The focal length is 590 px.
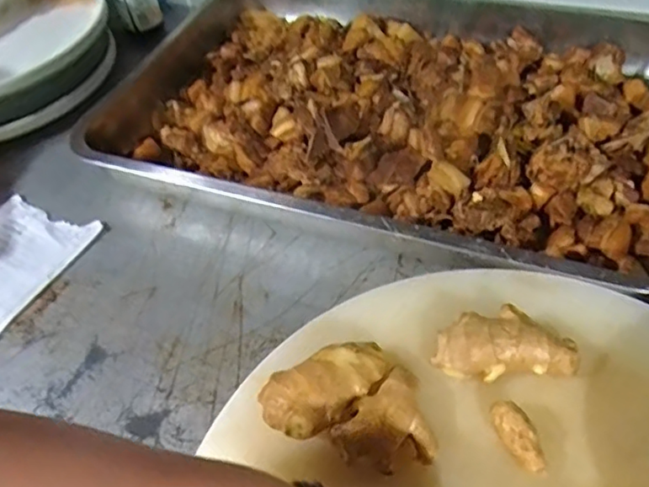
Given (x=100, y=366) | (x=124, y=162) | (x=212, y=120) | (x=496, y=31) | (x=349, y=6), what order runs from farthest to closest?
(x=349, y=6) → (x=496, y=31) → (x=212, y=120) → (x=124, y=162) → (x=100, y=366)

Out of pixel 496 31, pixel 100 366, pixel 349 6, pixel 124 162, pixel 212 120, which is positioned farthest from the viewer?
pixel 349 6

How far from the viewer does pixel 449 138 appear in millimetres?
560

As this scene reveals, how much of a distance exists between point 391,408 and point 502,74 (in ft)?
1.254

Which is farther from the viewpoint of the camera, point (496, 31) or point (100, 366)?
point (496, 31)

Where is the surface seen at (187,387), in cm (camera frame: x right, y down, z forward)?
(-11.2, 11.7, 48.9)

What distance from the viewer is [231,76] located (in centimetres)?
69.5

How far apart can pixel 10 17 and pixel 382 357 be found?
0.663 meters

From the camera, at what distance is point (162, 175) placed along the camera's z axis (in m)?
0.568

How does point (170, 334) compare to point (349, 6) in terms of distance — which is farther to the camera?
point (349, 6)

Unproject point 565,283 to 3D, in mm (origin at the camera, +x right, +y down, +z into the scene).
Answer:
(186, 31, 451)

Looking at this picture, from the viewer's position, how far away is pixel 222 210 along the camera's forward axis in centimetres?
61.1

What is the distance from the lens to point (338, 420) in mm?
379

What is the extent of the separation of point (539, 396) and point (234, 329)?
0.841 feet

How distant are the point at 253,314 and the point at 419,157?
20.9cm

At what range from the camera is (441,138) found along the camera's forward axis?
55.7 centimetres

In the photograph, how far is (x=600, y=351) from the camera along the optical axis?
0.417m

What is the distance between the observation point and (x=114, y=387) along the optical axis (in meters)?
0.499

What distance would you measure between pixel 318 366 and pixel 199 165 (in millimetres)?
321

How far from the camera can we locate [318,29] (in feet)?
2.258

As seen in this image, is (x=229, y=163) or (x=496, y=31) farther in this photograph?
(x=496, y=31)

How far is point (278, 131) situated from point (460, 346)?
0.318 m

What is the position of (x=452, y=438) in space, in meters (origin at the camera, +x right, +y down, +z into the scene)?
(0.084, 0.128, 0.388)
